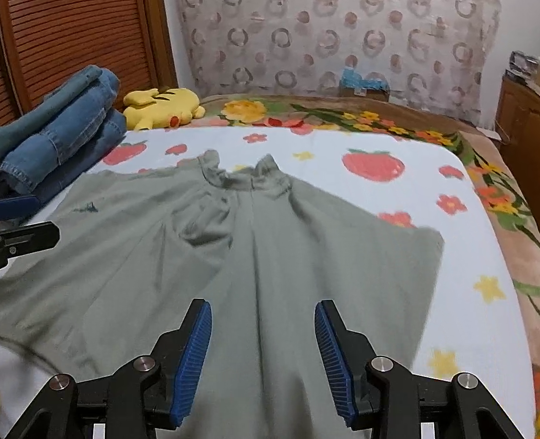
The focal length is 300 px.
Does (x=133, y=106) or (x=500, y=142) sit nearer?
(x=133, y=106)

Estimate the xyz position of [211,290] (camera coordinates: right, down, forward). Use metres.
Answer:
(-0.040, 0.049, 0.199)

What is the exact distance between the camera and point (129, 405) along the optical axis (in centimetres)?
5.6

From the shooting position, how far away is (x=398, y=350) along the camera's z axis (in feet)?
0.515

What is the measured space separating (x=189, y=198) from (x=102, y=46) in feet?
3.505

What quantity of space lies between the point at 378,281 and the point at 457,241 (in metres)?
0.094

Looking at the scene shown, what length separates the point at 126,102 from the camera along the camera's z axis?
1.033 metres

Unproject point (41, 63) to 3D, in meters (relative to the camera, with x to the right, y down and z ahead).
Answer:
(-0.730, -0.518, 0.656)

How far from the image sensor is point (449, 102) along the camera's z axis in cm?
162.4

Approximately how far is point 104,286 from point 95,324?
35 mm

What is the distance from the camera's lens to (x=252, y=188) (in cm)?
29.6

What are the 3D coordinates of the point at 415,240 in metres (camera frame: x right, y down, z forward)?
(0.122, 0.017, 0.229)

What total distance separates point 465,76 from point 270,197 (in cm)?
197.3

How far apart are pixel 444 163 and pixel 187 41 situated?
7.387ft

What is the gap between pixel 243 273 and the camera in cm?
21.1

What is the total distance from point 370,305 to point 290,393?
0.079m

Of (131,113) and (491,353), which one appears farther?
(131,113)

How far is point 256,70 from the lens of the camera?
1987mm

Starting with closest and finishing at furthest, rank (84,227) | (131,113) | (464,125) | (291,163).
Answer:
1. (84,227)
2. (291,163)
3. (131,113)
4. (464,125)

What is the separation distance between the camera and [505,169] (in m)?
0.848

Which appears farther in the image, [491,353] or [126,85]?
[126,85]

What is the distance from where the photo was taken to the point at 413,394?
0.199 feet

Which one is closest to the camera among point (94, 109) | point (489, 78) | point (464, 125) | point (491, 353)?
point (491, 353)
